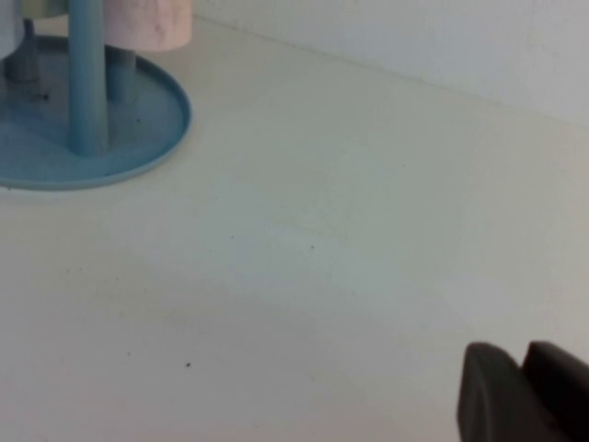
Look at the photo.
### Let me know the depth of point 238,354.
Roughly 289 mm.

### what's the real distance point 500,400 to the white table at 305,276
Roughly 249 mm.

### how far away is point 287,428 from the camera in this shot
Roughly 264 mm.

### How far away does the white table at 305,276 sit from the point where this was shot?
Roughly 340 mm.

